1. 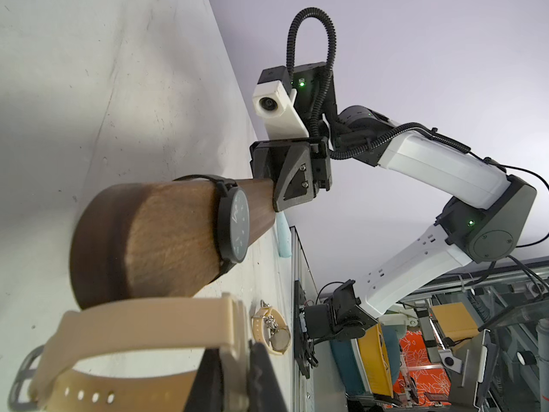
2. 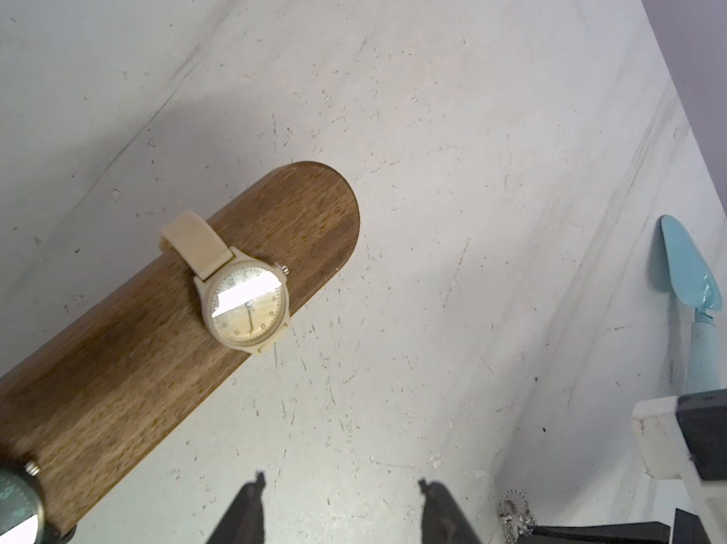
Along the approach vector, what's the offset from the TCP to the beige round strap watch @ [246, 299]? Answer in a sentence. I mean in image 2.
In the gripper's forward direction, the gap from the tips to the beige round strap watch @ [246, 299] measures 3.0 inches.

